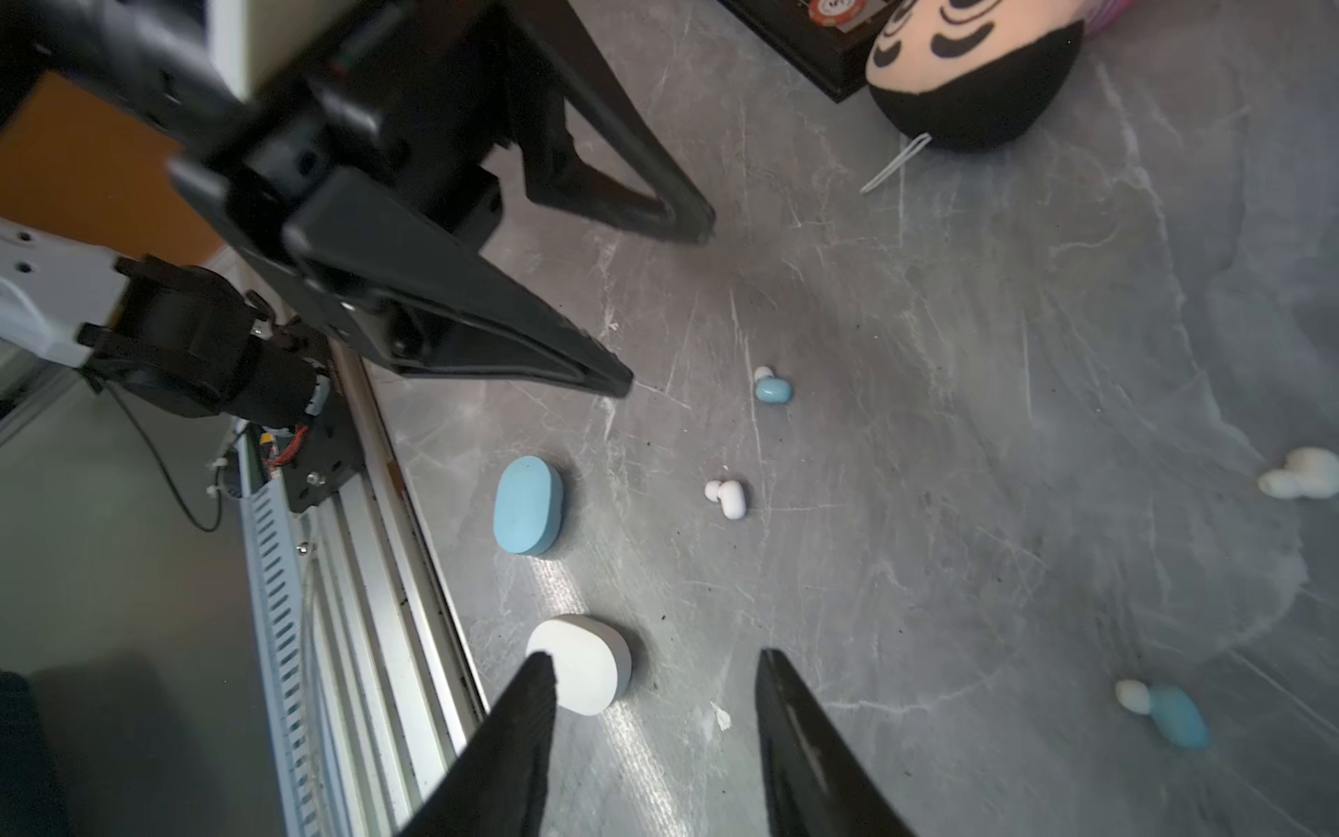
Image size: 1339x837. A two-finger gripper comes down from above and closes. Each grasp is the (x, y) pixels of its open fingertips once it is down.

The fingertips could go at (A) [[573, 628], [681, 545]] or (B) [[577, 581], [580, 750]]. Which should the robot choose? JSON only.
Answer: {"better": "B", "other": "finger_hits_object"}

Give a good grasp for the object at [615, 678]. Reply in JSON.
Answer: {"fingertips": [[554, 688], [630, 617]]}

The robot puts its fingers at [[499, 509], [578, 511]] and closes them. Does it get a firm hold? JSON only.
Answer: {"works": true}

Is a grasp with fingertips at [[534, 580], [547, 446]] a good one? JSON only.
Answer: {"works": true}

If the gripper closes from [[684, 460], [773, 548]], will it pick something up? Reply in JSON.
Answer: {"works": true}

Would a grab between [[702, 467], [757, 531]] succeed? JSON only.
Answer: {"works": true}

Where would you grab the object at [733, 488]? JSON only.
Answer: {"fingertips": [[707, 522], [752, 472]]}

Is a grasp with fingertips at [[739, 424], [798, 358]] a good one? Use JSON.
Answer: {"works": true}

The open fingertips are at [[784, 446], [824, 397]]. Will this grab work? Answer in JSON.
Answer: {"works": false, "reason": "misses"}

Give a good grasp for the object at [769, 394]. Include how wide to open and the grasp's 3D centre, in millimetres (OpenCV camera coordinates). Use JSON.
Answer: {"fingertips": [[748, 414], [790, 370]], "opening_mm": 38, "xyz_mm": [74, -8, 302]}

